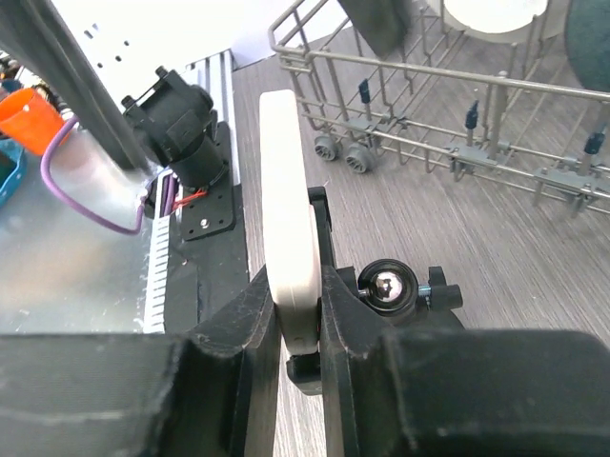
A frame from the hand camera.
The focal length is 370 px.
| real distance the phone stand at 393,290 to the spot at pixel 566,74 (cm) | 40 |
| real distance the spot at pixel 450,370 to the spot at pixel 292,392 (cm) | 32 |
| real distance the spot at pixel 557,123 to the spot at pixel 81,297 (cm) | 58 |
| real distance the spot at pixel 593,73 to the spot at pixel 118,253 (cm) | 53 |
| range to the spot at pixel 557,123 (cm) | 39 |
| the phone stand at 393,290 z distance from camera (cm) | 16 |
| deeper object, the spot at pixel 81,297 vs the spot at pixel 450,370 | spot at pixel 81,297 |
